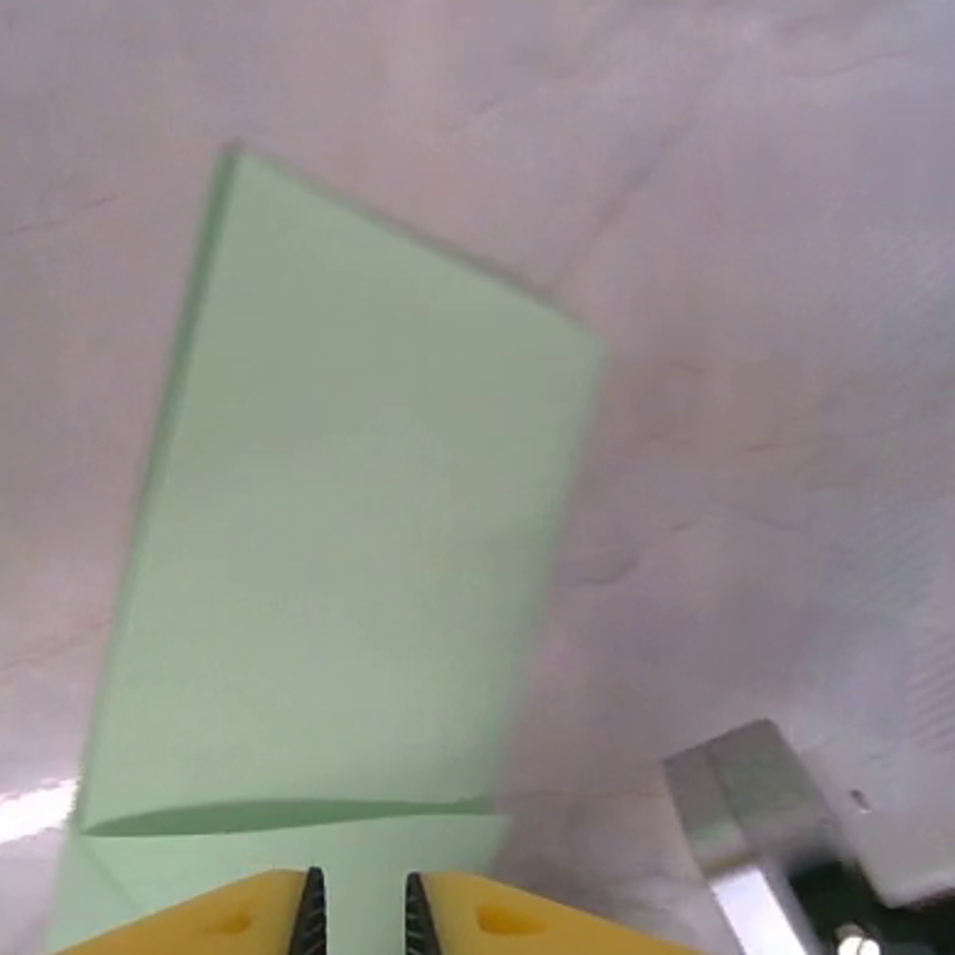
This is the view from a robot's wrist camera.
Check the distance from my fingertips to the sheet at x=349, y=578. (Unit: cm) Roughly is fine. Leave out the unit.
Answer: 8
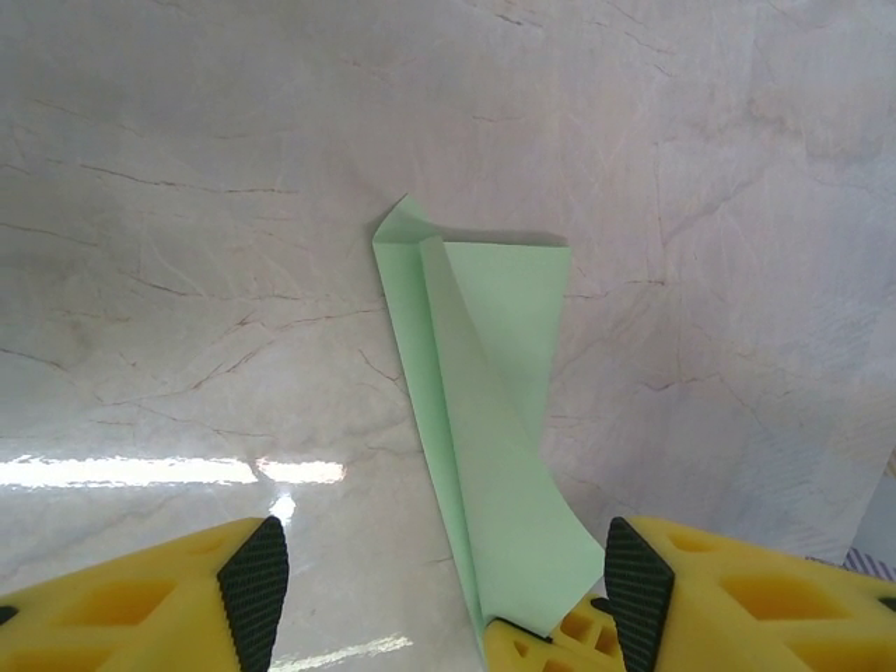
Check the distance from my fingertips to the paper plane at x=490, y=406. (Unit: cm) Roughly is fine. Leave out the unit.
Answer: 8
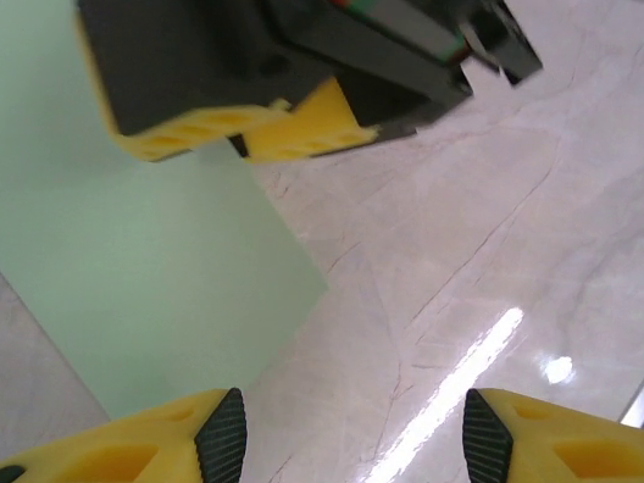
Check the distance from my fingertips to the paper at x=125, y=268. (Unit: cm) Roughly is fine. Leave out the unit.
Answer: 12
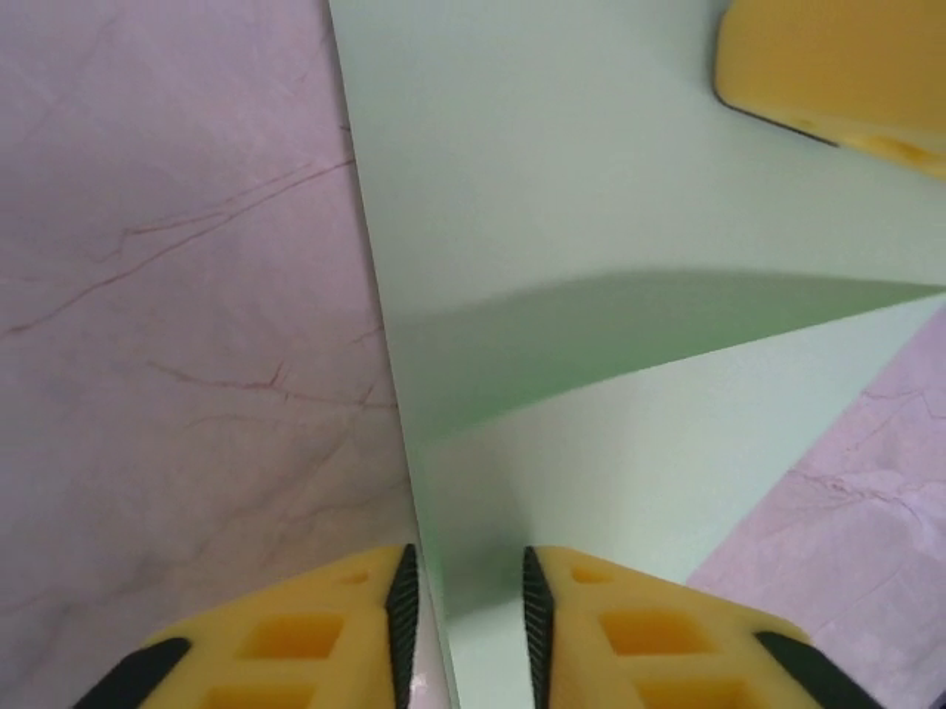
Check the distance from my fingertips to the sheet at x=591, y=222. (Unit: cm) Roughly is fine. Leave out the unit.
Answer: 6
